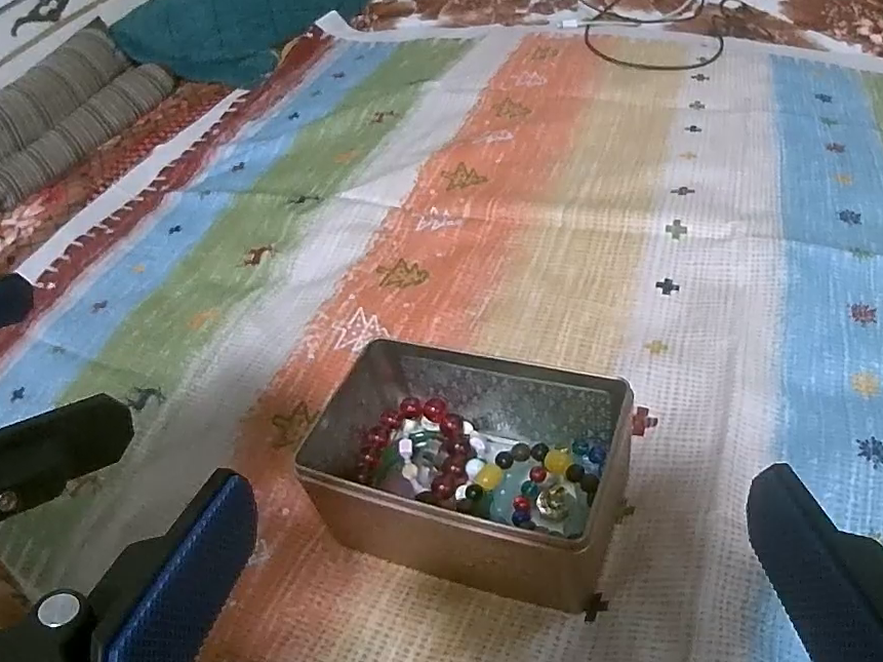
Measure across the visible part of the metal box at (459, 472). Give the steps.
Actual size: about 11.0 cm
Opposite edges: (436, 575), (486, 358)
Apparent size = sqrt((486 - 436)^2 + (575 - 358)^2) = 223 px
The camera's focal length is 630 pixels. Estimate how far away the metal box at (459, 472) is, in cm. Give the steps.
Depth = focal length * actual size / apparent size = 630 * 11.0 / 223 = 31.1 cm
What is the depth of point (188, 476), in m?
0.333
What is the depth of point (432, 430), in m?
0.350
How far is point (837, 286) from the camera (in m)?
0.401
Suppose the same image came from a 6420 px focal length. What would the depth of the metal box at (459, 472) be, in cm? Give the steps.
Depth = focal length * actual size / apparent size = 6420 * 11.0 / 223 = 316.7 cm
